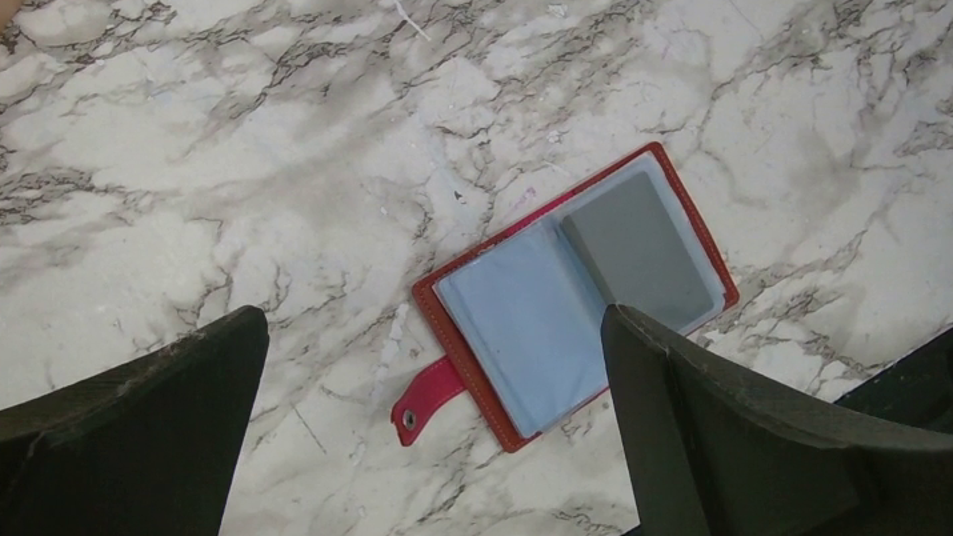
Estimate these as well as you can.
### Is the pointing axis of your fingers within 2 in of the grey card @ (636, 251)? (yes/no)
No

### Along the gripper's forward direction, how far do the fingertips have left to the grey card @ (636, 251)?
About 11.3 cm, forward only.

